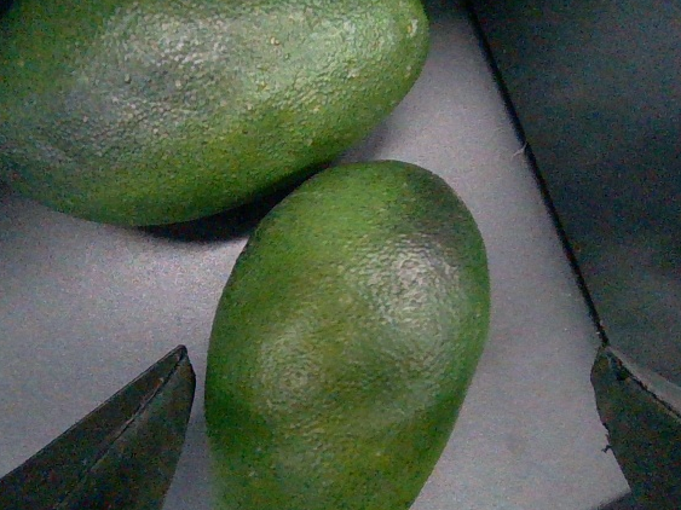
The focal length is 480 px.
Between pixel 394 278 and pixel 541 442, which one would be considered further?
pixel 541 442

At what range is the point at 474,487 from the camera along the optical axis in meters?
0.139

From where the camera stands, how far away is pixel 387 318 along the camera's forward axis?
87 millimetres

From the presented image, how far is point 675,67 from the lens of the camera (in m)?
0.098

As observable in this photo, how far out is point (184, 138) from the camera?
89 mm

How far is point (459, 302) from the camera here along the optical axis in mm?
92

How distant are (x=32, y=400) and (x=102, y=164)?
7.2 centimetres

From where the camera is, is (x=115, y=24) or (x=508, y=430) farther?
(x=508, y=430)

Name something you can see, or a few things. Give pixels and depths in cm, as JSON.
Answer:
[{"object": "avocado", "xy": [348, 355], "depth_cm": 8.6}]

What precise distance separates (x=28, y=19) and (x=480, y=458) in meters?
0.150

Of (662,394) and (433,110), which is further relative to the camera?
(433,110)

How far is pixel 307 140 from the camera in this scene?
0.325 ft

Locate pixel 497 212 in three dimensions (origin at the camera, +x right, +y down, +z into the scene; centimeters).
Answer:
(4.7, -1.3, 14.3)

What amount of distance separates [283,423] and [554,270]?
9.9 cm

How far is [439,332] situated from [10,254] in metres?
0.110

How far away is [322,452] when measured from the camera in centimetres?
8.5

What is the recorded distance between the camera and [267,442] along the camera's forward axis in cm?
8.7

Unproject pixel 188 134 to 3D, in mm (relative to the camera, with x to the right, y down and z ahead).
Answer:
(-28, -22, 89)
